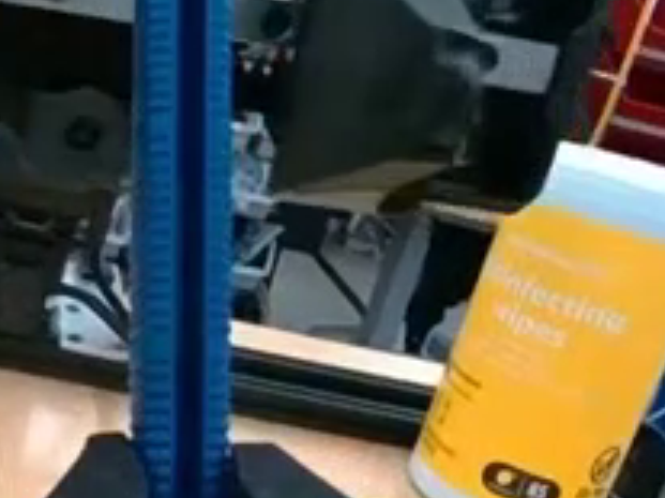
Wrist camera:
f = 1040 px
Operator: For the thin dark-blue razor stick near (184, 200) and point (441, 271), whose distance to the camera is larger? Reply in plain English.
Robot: I'd go with point (441, 271).
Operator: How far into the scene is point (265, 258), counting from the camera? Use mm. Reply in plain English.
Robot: It's about 2302 millimetres away.
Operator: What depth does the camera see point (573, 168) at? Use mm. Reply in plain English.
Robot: Close to 589 millimetres.
